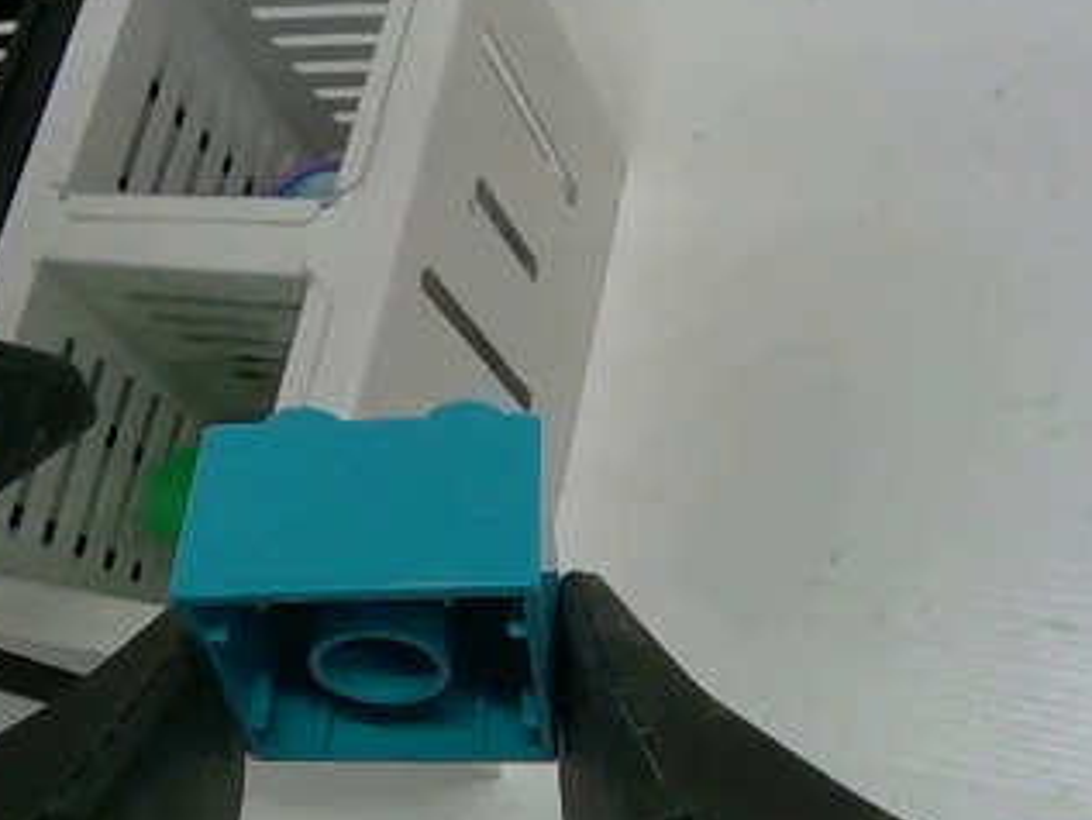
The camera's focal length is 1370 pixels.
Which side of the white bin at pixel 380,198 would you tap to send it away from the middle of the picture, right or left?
right

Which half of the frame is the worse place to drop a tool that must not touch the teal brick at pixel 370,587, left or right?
left

